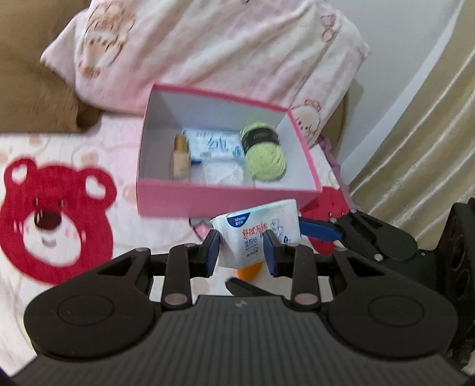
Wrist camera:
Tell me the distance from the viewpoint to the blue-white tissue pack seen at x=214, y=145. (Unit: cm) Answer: 42.5 cm
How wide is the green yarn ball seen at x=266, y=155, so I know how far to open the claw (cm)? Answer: 7.1 cm
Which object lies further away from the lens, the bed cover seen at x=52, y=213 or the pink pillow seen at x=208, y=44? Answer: the pink pillow
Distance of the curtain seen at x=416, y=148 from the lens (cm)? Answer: 55.9 cm
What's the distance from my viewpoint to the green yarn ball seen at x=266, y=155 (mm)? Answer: 399 mm
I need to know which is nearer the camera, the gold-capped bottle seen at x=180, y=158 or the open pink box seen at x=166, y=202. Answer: the open pink box
